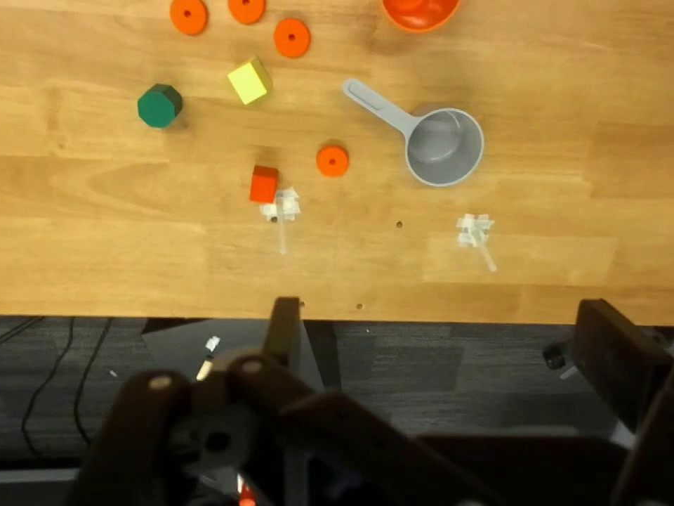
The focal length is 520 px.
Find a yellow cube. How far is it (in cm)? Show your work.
Location: (248, 82)
Opposite edges: (235, 91), (266, 72)
Apparent size = √((266 − 235)² + (91 − 72)²) = 36 px
Actual size ≈ 3.8 cm
Depth = focal length × actual size / apparent size = 520 × 3.8 / 36 = 54.9 cm
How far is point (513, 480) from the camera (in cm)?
8.4
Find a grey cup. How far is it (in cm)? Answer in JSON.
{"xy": [445, 148], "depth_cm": 60.8}
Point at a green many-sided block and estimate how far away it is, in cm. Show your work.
Location: (159, 105)
Opposite edges: (144, 121), (176, 90)
Apparent size = √((176 − 144)² + (121 − 90)²) = 45 px
Actual size ≈ 4.8 cm
Depth = focal length × actual size / apparent size = 520 × 4.8 / 45 = 55.5 cm
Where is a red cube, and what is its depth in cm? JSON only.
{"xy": [263, 184], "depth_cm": 58.2}
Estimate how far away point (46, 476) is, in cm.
172.9
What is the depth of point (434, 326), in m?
1.671
